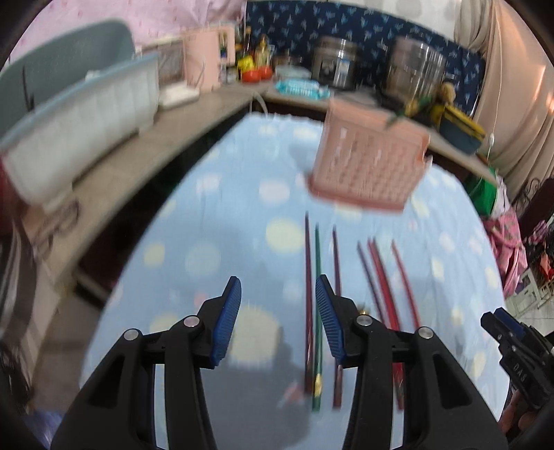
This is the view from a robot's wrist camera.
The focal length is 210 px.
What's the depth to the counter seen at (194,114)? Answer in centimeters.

44.6 cm

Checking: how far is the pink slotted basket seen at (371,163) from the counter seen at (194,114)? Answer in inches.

16.6 in

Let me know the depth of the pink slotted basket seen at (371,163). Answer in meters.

0.276 m

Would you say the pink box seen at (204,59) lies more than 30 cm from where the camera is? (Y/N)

Y

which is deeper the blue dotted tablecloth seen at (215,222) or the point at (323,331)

The blue dotted tablecloth seen at (215,222)

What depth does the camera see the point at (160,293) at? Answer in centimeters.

21.4 cm

